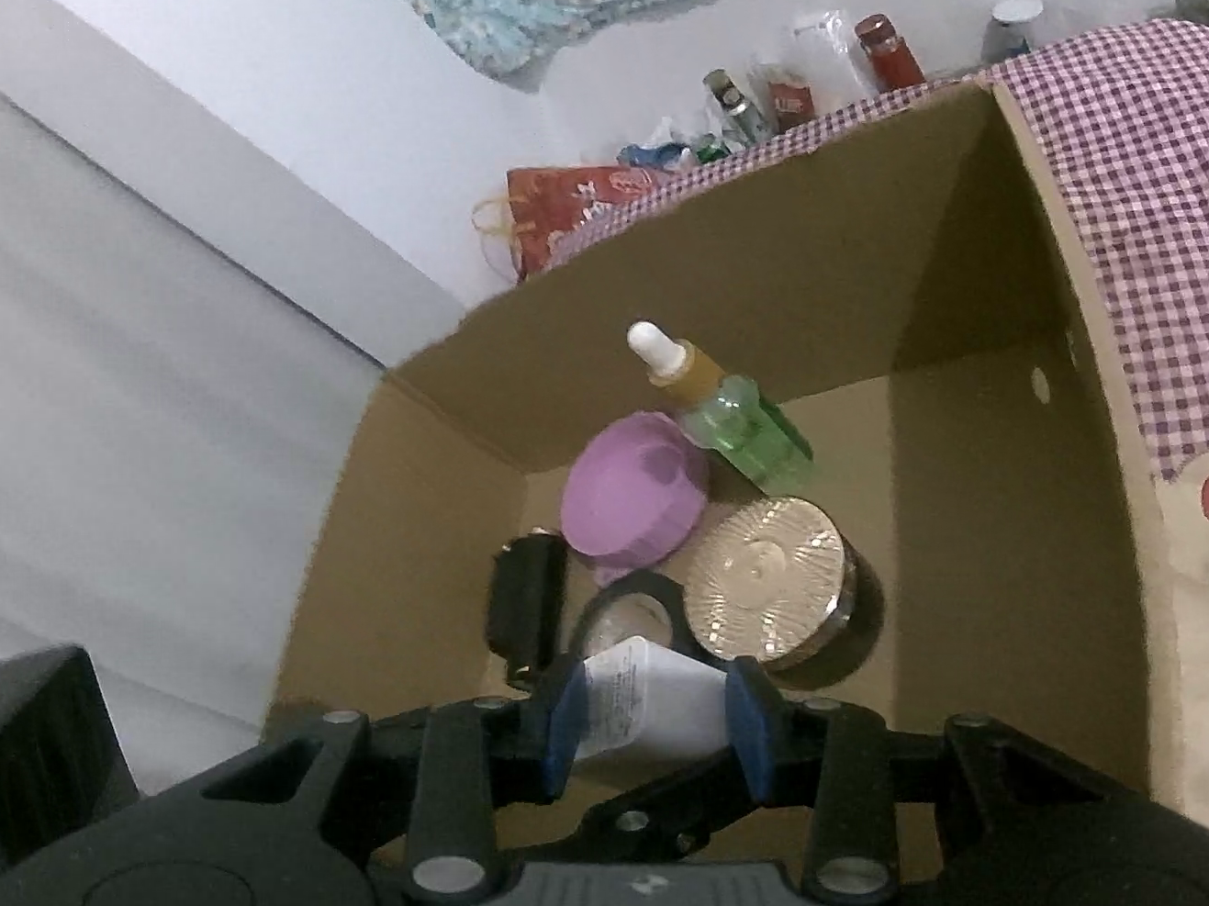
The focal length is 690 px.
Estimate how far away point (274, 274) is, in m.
1.06
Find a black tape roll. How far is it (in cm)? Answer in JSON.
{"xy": [643, 603], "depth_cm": 30.1}
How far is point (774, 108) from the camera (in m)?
1.17
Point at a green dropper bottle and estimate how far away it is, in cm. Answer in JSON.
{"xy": [721, 408], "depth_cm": 26.1}
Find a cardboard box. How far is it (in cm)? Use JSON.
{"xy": [899, 280], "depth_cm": 24.2}
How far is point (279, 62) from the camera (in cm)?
83.3
